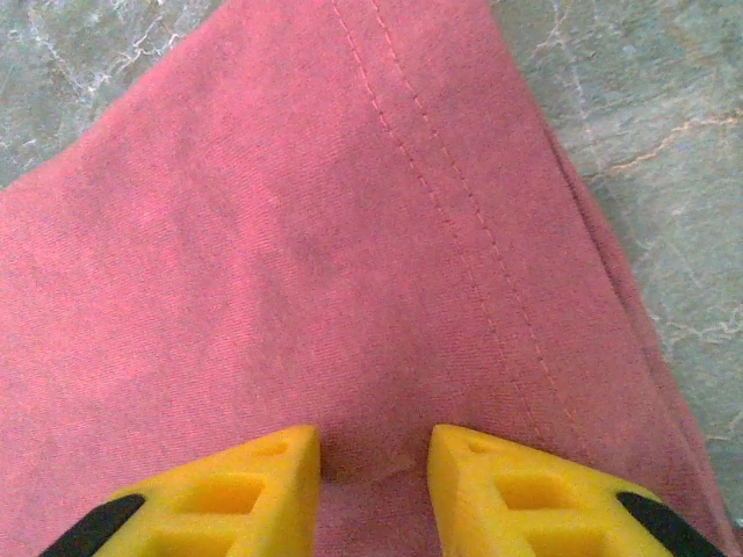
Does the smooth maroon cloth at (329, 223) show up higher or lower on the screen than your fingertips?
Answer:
higher
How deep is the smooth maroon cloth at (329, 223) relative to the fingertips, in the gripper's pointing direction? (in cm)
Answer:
1.9 centimeters
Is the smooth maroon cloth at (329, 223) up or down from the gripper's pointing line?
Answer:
up
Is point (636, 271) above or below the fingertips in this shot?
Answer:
above
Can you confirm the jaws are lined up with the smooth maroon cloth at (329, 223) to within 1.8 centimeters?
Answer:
no
